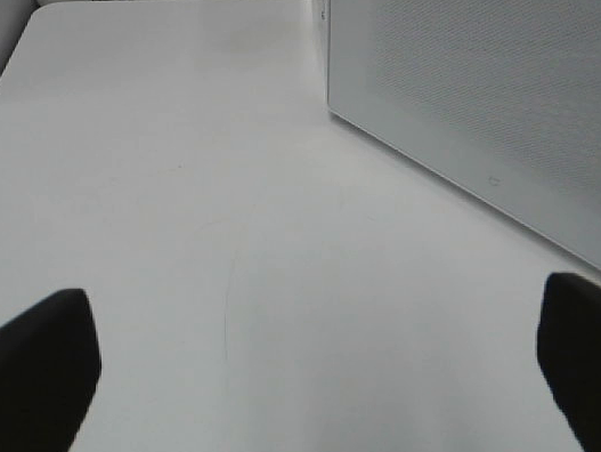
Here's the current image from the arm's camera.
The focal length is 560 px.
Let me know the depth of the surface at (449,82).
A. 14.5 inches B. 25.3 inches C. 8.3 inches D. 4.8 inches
A
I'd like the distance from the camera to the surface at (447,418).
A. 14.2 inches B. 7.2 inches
A
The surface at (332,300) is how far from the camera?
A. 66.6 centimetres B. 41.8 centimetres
B
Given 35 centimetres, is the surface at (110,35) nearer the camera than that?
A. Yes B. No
B
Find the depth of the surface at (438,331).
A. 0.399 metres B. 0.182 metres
A
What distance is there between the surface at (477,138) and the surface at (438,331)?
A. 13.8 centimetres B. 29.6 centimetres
A
